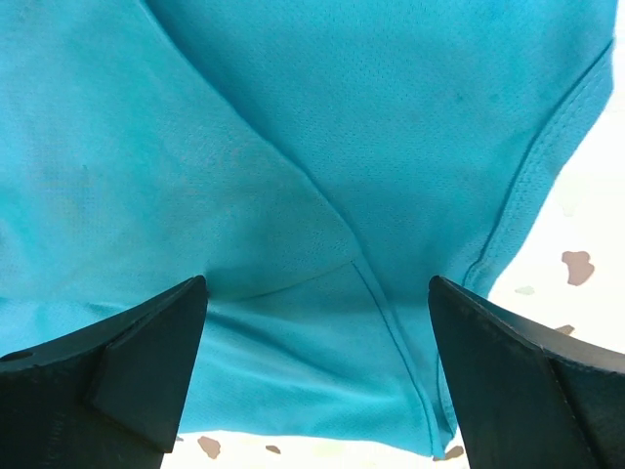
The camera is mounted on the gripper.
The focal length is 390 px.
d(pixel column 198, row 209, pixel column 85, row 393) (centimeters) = 8.1
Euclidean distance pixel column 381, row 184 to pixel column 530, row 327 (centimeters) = 6.8
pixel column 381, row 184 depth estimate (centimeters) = 13.9
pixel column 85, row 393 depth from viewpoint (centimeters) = 7.3
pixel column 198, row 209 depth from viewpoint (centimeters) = 14.2
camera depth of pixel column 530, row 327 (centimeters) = 9.3
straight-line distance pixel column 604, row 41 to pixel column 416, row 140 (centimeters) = 6.2
